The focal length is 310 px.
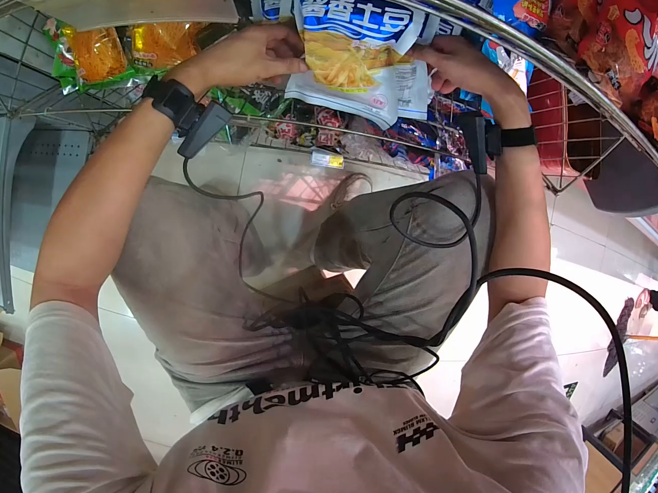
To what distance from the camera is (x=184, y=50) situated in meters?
0.329

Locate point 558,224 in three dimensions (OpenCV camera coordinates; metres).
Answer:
(0.968, -0.080, 1.038)

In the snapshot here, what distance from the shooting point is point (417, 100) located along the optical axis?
0.403 m

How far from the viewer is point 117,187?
228mm

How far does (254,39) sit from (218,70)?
0.057 m

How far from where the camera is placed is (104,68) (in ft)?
1.005

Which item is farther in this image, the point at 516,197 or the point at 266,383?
the point at 266,383

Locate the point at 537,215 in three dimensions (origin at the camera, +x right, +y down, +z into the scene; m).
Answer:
(0.240, -0.032, 0.296)

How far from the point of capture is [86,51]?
275 millimetres

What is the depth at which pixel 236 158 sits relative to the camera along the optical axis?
0.811 metres

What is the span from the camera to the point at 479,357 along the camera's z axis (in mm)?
318

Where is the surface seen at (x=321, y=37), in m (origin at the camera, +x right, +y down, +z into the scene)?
(-0.001, -0.240, 0.301)

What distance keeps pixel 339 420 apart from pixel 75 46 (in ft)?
2.015

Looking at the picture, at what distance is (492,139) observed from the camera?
298 millimetres

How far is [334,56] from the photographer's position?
1.040 feet

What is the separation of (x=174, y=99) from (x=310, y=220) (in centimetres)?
63.3

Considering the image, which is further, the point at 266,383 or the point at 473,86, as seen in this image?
the point at 266,383

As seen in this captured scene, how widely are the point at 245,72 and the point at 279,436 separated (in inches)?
14.90

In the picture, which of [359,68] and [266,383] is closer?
[359,68]

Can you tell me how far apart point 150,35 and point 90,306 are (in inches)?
13.82

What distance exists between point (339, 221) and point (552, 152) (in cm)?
49.0
